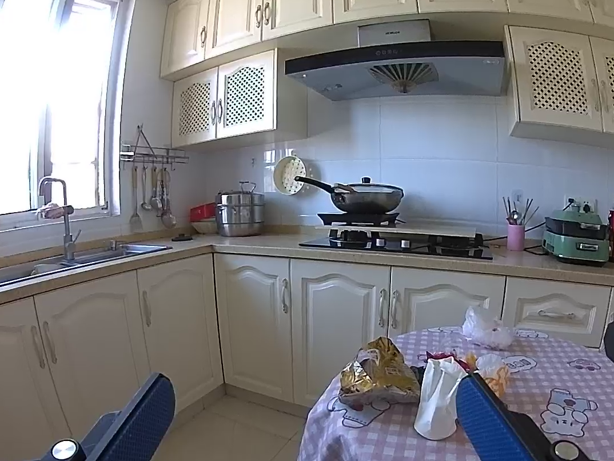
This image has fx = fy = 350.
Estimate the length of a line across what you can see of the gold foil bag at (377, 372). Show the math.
Physical size ≈ 10.6 cm
Edge pixels: (339, 377), (412, 368)
Size in pixels = √((412 − 339)² + (377 − 368)²) = 74 px
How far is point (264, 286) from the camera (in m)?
1.469
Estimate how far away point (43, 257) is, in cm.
124.4
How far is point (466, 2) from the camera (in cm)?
97.8
